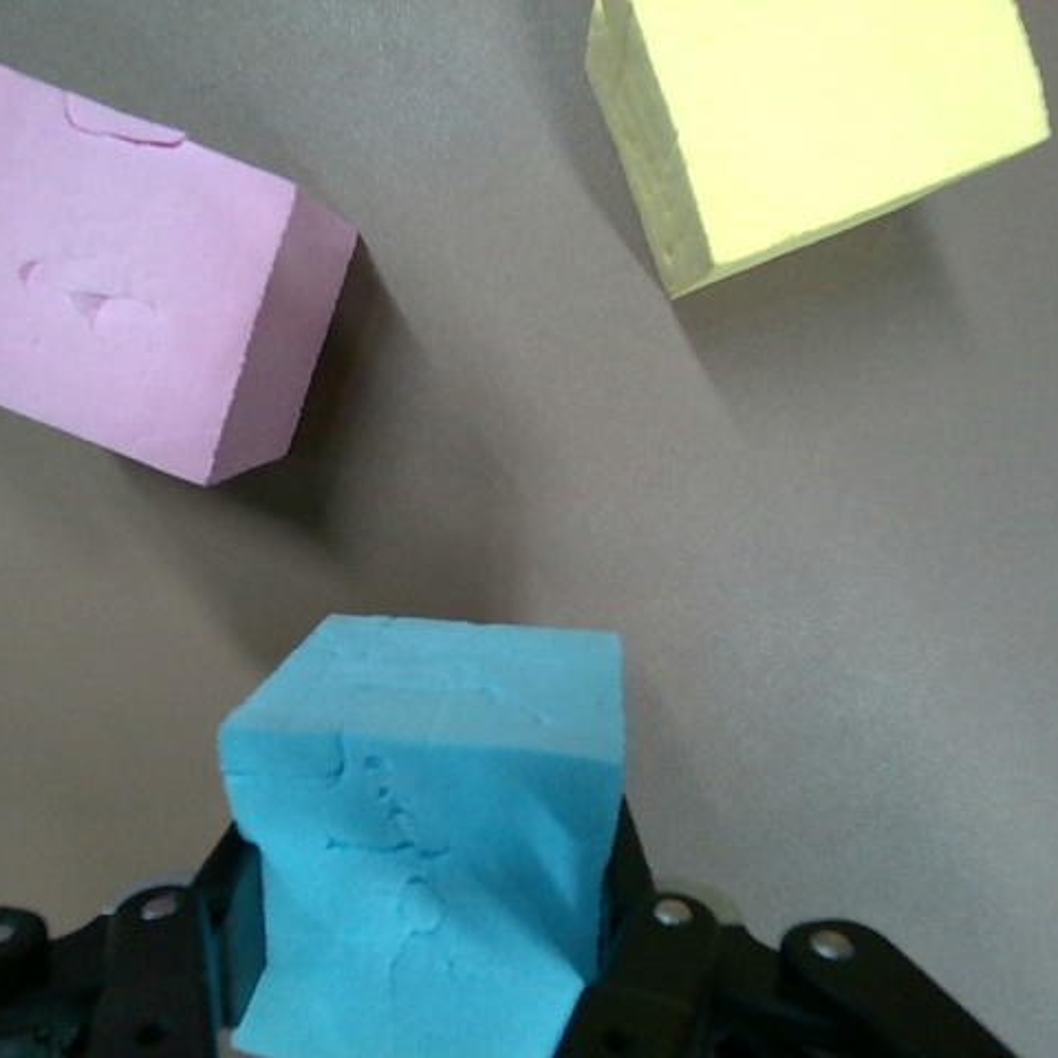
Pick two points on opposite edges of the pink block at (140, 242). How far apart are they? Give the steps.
Physical span ≈ 6.0 cm
Endpoints: (70, 431), (181, 134)
Span in pixels = √((181 − 70)² + (431 − 134)²) = 317 px
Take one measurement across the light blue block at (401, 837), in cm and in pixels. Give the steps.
Physical span ≈ 5.7 cm
Endpoints: (245, 837), (611, 837)
Span in pixels = 611 − 245 = 366 px
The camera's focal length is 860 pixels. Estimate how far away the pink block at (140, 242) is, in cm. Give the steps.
Distance = focal length × physical span / span in pixels = 860 × 6.0 / 317 = 16.3 cm
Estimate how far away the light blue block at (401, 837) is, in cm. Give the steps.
Distance = focal length × physical span / span in pixels = 860 × 5.7 / 366 = 13.4 cm
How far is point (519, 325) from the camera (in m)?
0.215
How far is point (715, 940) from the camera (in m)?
0.110
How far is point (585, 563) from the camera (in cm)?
22.6
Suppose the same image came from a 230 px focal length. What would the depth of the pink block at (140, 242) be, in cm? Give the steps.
Distance = focal length × physical span / span in pixels = 230 × 6.0 / 317 = 4.4 cm
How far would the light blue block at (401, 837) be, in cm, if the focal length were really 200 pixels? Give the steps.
Distance = focal length × physical span / span in pixels = 200 × 5.7 / 366 = 3.1 cm
